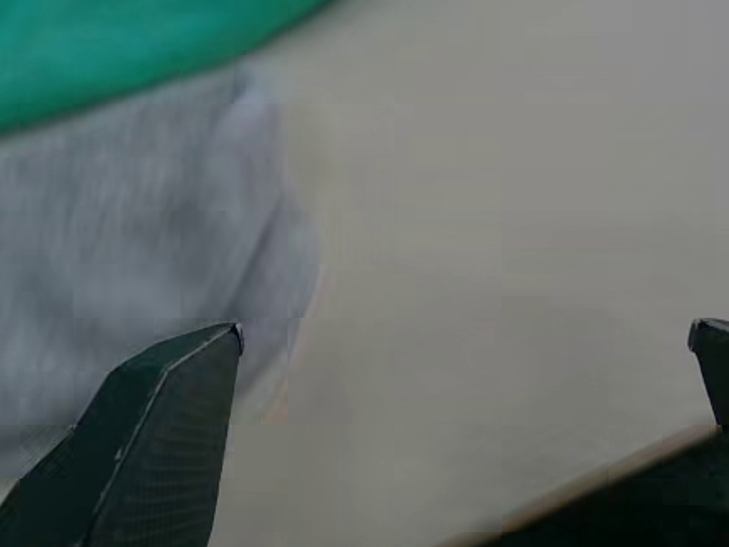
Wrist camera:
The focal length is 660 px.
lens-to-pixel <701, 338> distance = 9.7 cm.
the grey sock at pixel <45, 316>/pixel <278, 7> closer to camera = The grey sock at pixel <45, 316>.
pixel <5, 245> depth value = 17.7 cm.
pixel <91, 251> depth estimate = 16.6 cm.
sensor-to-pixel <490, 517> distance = 12.4 cm.
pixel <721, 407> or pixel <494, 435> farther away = Pixel <494, 435>.
